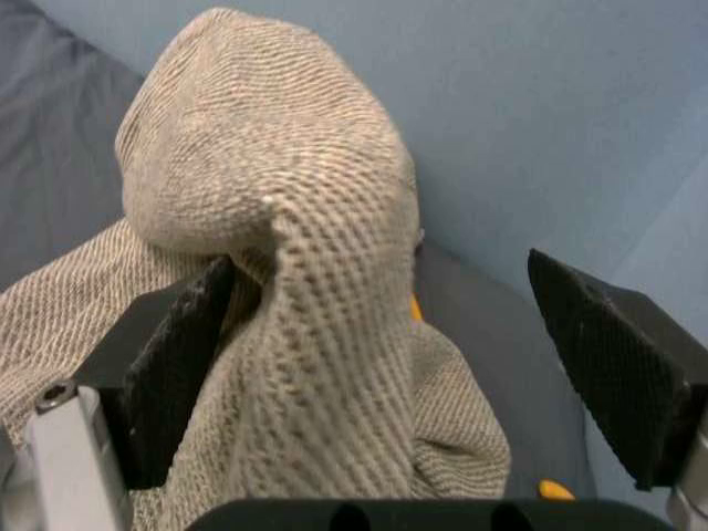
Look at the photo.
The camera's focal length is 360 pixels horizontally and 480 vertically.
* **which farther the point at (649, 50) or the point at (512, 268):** point at (512, 268)
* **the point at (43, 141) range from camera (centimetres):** 42.1
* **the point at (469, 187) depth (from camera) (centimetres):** 45.9
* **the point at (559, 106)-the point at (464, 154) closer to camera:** point at (559, 106)
